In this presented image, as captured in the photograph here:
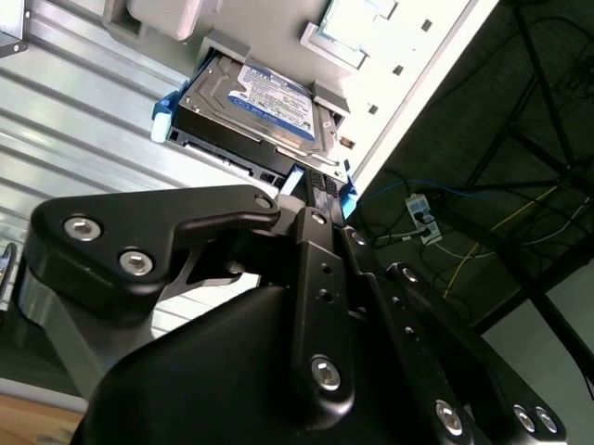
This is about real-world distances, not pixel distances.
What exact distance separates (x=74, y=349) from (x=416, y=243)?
4.898 feet

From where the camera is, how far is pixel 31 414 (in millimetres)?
1096

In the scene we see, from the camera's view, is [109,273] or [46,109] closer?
[109,273]

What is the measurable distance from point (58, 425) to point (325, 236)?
4.439ft

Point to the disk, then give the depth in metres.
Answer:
(260, 97), 0.242 metres

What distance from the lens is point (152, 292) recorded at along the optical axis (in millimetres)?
70

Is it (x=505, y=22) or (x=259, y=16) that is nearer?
(x=259, y=16)

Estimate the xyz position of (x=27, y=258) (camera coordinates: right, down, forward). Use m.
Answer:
(-0.052, 0.007, 0.070)

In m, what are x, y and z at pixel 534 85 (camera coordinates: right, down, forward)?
(0.733, -0.415, 1.116)

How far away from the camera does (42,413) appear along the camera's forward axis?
1.103m

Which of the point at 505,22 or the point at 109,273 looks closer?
the point at 109,273

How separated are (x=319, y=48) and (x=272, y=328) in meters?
0.272

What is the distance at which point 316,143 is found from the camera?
231mm

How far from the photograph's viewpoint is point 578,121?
3.895ft

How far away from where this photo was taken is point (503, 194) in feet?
4.376

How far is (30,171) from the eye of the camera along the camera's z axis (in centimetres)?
37.8

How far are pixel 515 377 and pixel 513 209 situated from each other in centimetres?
149.2

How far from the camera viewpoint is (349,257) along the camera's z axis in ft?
0.387
